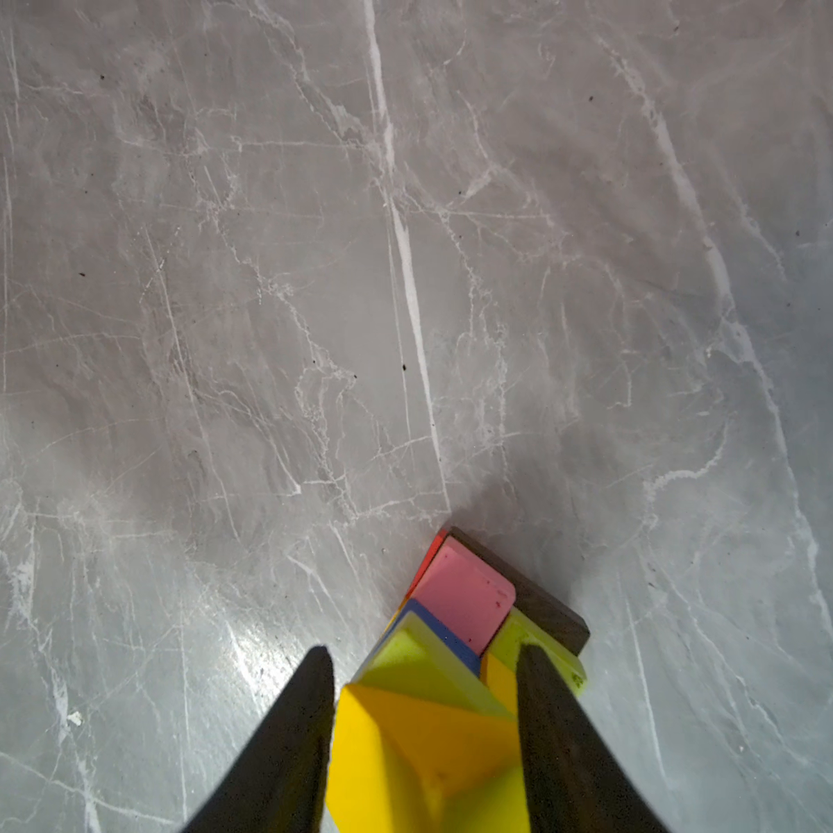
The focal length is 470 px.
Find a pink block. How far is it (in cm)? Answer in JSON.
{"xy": [463, 595], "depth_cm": 15.6}
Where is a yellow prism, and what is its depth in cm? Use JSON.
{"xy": [423, 750], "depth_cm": 9.4}
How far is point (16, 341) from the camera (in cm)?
24.4
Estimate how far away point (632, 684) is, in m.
0.19
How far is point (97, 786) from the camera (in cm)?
22.1
